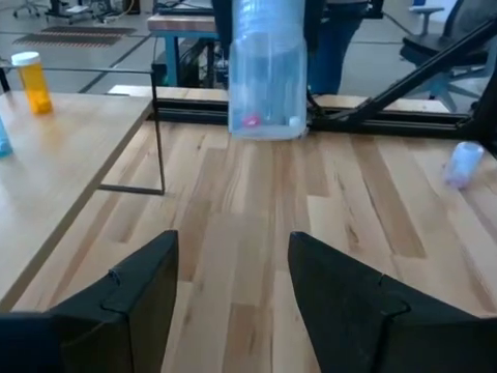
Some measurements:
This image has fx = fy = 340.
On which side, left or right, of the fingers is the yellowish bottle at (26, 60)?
Left.
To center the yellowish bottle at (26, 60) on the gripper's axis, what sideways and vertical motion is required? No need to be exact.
Left 20 centimetres / up 6 centimetres.
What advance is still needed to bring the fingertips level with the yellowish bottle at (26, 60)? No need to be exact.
27 centimetres.
